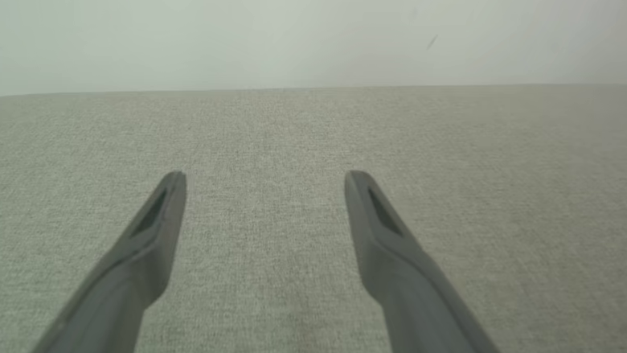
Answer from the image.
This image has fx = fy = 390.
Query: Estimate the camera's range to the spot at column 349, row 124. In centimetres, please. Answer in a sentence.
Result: The spot at column 349, row 124 appears at a camera distance of 31.0 cm.
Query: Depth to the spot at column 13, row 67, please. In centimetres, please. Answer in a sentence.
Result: The distance between the lens and the spot at column 13, row 67 is 46.4 cm.
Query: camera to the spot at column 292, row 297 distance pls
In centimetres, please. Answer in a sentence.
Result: Seen from the camera, the spot at column 292, row 297 lies at a depth of 17.1 cm.
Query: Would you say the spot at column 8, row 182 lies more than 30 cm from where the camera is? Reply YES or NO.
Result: NO
